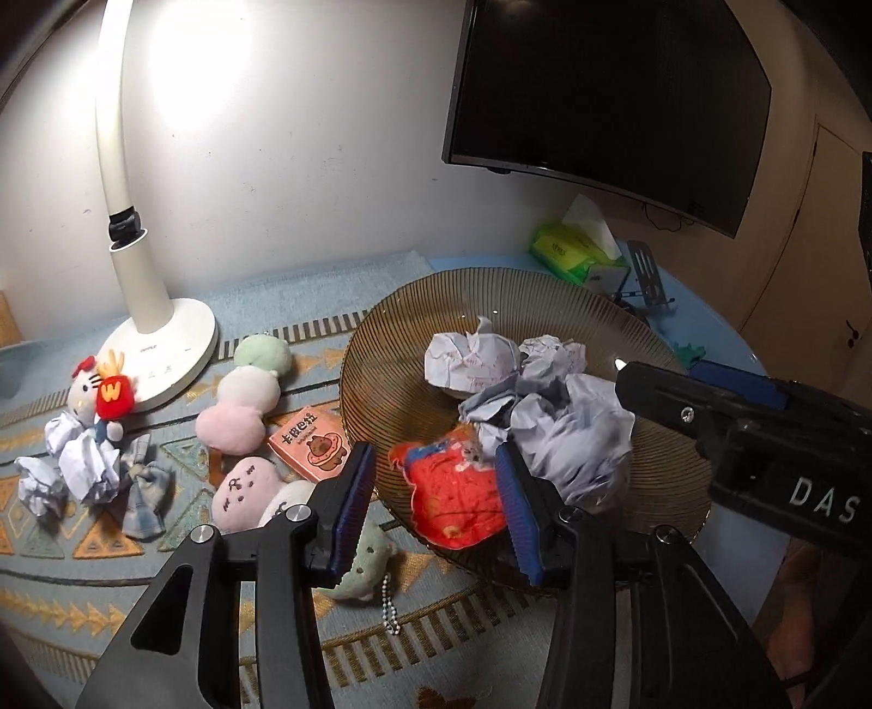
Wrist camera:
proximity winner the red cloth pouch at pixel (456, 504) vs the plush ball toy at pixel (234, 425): red cloth pouch
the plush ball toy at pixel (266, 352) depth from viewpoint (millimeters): 239
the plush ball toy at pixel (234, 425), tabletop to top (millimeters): 29
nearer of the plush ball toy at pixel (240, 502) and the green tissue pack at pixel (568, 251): plush ball toy
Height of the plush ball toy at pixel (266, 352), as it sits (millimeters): 30
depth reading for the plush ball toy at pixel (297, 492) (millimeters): 165
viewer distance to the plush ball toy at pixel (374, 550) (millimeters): 153
